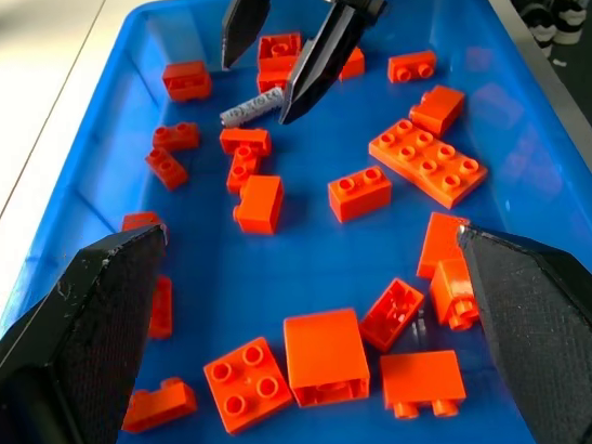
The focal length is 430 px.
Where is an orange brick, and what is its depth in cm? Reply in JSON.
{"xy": [246, 380], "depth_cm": 18.0}
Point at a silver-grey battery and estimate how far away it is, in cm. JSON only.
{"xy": [270, 101], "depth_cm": 28.8}
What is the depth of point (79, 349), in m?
0.060
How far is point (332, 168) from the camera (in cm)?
25.5
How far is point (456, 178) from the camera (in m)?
0.224
